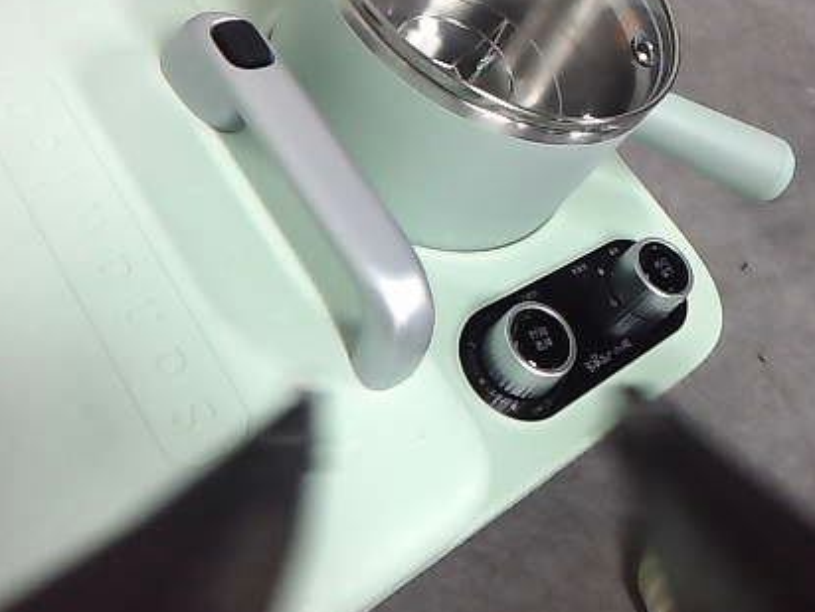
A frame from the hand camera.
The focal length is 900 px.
is the knob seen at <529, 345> down or up from the pot seen at <438, 78> in the photo? choose one
(1) up
(2) down
(2)
Horizontally, does moving the gripper right lead away from the knob?
(1) Yes
(2) No
(2)
Which sideways move, left or right, lines the gripper up with the pot seen at <438, 78>?
(1) right
(2) left
(2)
